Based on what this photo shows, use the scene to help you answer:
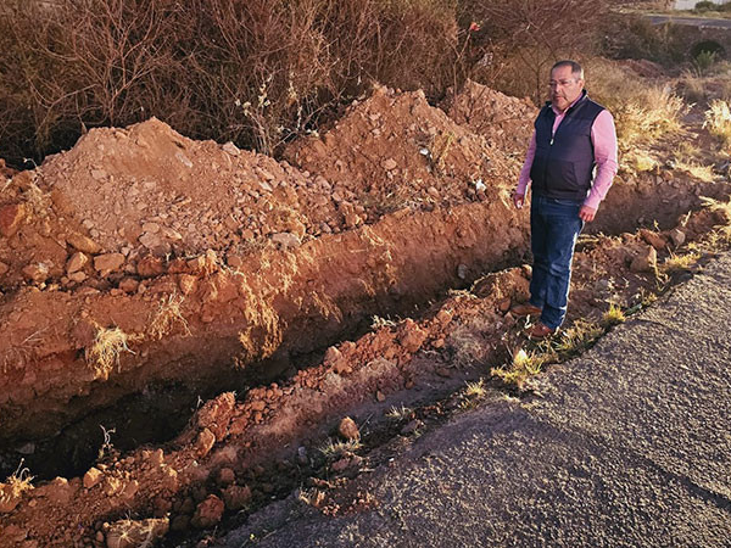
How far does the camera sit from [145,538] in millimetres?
3144

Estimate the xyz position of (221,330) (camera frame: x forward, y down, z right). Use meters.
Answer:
(5.10, 0.47, -1.19)

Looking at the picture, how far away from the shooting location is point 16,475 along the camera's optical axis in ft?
12.1

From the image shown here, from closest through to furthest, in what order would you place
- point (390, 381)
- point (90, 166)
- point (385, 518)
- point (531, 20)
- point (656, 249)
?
point (385, 518) → point (390, 381) → point (90, 166) → point (656, 249) → point (531, 20)

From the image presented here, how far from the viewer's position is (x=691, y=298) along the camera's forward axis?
5.22 meters

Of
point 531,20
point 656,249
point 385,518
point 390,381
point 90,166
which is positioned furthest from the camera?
point 531,20

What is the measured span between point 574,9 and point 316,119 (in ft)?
14.5

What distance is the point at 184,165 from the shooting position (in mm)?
5709

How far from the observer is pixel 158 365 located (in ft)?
16.0

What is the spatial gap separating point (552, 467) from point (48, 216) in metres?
4.17

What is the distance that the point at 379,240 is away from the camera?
6.04 meters

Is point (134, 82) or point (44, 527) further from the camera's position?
point (134, 82)

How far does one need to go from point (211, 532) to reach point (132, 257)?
2584mm

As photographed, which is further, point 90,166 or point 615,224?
point 615,224

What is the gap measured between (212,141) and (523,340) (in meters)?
3.48

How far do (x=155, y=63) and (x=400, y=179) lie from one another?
2.77 metres

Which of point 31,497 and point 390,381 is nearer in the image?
point 31,497

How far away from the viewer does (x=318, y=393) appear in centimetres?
425

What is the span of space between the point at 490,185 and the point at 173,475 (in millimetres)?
4904

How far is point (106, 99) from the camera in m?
5.86

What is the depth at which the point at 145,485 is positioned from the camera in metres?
3.49

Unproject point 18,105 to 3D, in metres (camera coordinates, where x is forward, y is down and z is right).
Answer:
(5.57, -1.56, -3.20)

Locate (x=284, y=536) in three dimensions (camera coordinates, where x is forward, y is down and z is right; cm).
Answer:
(303, 127, -39)
